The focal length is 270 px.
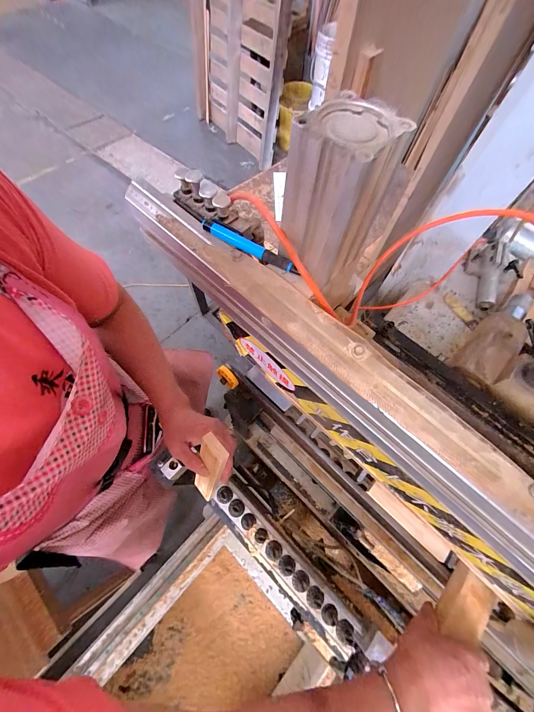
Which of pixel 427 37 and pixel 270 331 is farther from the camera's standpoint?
pixel 427 37

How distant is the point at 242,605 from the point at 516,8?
1807 mm

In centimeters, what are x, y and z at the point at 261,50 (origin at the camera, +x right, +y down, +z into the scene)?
(-2.7, -160.1, 142.8)

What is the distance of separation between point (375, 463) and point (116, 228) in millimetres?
1980

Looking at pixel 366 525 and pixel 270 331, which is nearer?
pixel 270 331

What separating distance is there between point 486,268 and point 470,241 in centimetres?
11.8

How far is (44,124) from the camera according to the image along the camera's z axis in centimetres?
167.9

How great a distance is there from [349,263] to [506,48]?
76.1 cm

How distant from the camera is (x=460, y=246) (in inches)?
25.07

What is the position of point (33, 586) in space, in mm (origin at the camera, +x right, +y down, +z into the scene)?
(-491, 485, 573)

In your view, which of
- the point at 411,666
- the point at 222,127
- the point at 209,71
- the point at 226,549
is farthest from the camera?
the point at 222,127

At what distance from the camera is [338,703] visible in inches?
9.62

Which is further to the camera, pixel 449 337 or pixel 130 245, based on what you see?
pixel 130 245

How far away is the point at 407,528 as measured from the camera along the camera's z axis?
403 millimetres

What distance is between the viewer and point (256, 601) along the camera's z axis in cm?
107.6

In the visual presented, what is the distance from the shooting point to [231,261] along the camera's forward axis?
278 millimetres

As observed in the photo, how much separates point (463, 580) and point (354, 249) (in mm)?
447

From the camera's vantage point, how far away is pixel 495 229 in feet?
2.500

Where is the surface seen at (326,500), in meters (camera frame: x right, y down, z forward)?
(0.175, 0.427, 0.807)

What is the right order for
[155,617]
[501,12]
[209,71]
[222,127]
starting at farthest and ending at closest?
1. [222,127]
2. [209,71]
3. [155,617]
4. [501,12]

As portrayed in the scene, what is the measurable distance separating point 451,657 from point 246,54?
214.0 cm

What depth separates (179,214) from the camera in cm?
30.8

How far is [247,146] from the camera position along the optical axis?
1950 mm
